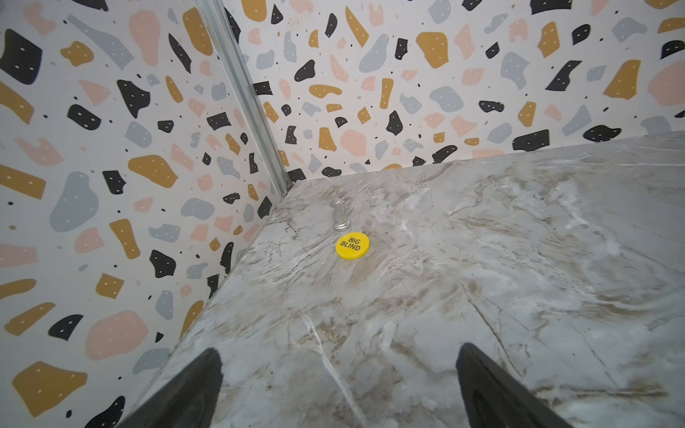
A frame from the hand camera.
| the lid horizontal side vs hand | right |
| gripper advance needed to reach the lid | 0.238 m |
